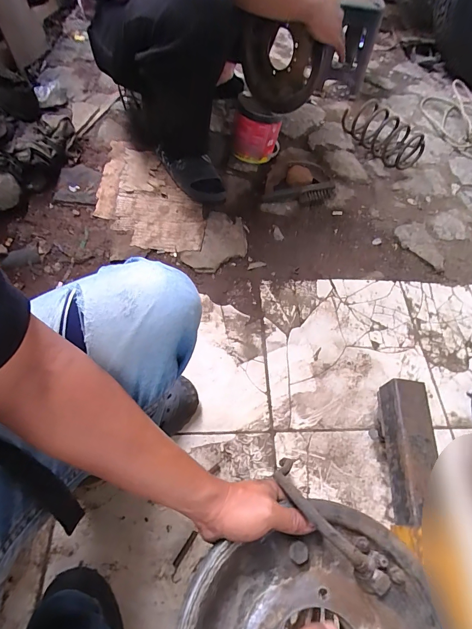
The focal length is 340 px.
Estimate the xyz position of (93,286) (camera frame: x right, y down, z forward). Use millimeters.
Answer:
(-143, -28, 346)

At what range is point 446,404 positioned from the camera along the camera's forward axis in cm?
79.6

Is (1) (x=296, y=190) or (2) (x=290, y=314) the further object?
(1) (x=296, y=190)

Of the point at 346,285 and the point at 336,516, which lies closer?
the point at 336,516

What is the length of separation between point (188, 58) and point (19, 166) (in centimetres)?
49.2

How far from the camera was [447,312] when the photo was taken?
928mm

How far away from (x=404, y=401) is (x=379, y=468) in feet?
0.616

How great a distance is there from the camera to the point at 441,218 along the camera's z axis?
1.093m

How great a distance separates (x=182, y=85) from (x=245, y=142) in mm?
310

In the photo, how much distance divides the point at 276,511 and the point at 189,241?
28.11 inches

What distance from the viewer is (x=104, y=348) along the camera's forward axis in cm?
33.8

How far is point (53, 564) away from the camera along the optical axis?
573mm

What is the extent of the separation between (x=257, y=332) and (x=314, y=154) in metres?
0.762

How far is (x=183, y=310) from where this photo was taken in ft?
1.154

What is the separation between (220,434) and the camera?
27.91 inches

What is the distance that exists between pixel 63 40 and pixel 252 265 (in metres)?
1.163

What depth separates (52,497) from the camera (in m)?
0.345

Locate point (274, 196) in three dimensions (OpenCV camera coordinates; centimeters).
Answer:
(11.7, -35.8, 104.7)

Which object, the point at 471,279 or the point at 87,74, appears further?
the point at 87,74

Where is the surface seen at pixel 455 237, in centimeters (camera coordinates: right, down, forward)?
(66.8, -23.4, 104.9)

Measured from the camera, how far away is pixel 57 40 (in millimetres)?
1279

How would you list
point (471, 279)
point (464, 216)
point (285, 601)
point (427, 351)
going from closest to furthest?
point (285, 601) → point (427, 351) → point (471, 279) → point (464, 216)

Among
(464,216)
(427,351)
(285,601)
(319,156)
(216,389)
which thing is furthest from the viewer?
(319,156)
